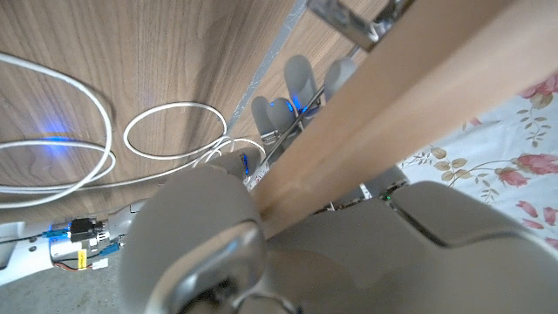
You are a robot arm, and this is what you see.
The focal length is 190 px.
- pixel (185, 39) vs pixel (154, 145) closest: pixel (185, 39)
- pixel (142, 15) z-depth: 6.8 inches
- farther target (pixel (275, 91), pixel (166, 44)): pixel (275, 91)
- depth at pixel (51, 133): 9.7 inches
